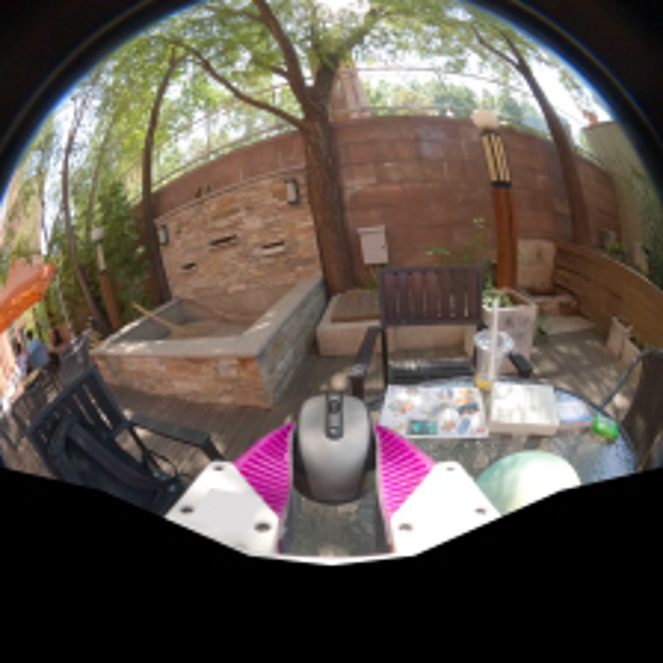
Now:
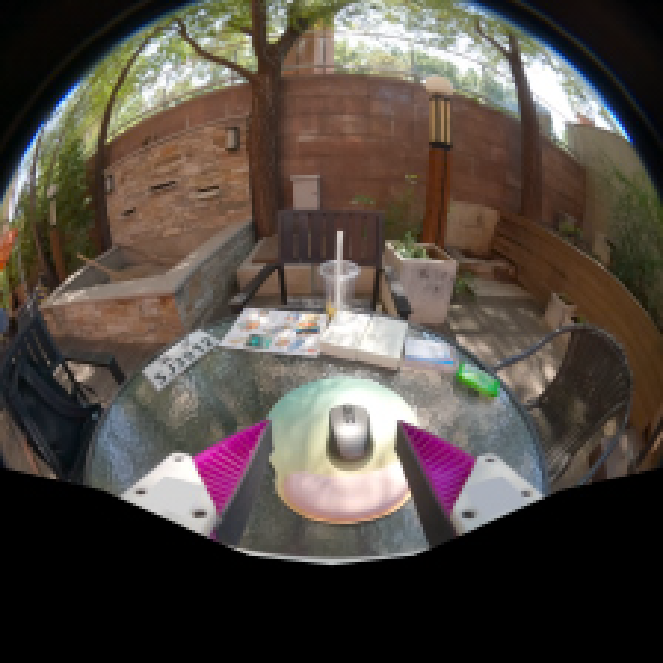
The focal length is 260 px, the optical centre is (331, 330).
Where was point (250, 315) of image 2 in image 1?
[397, 395]
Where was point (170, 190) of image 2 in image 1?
[232, 245]
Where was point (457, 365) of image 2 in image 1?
[593, 419]
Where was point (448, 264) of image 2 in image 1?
[529, 309]
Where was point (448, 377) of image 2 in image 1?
[587, 431]
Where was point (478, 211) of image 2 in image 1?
[536, 246]
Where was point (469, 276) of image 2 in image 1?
[539, 316]
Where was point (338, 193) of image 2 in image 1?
[405, 244]
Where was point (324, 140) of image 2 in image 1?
[384, 189]
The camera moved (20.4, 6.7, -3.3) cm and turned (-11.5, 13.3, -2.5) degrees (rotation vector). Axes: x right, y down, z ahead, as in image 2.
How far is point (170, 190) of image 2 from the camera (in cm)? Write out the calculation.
Same point in image 1: (232, 245)
Lens distortion: too large to triangulate
Estimated depth ≈ 255.0 cm
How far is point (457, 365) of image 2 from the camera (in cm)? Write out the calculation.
Same point in image 1: (593, 419)
Lens distortion: too large to triangulate
Estimated depth ≈ 45.2 cm
